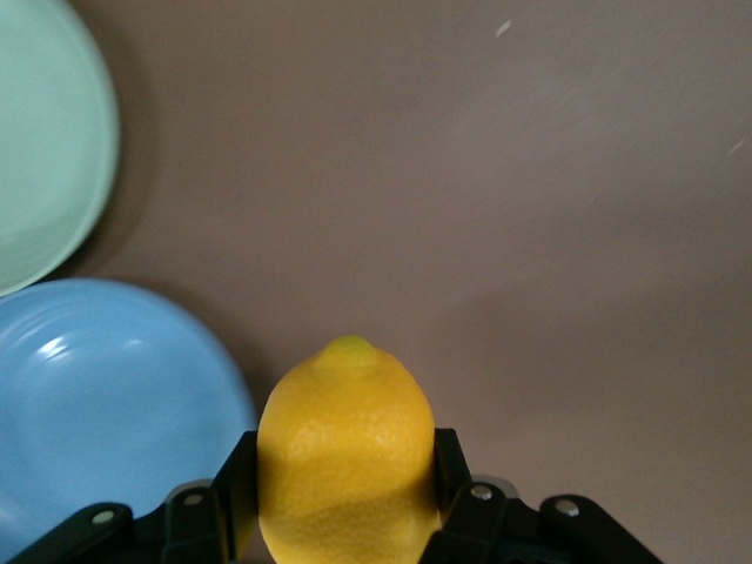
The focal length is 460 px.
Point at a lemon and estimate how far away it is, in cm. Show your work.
Pixel: (346, 425)
Edge pixels: (257, 450), (432, 450)
Size in pixels = 432 - 257 = 175 px
Real size: about 5.6 cm
Distance from the camera = focal length * real size / size in pixels = 460 * 5.6 / 175 = 14.7 cm
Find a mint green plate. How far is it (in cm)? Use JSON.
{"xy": [59, 106], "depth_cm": 27.2}
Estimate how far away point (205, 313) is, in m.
0.29
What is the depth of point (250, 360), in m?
0.29
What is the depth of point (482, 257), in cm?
28.0
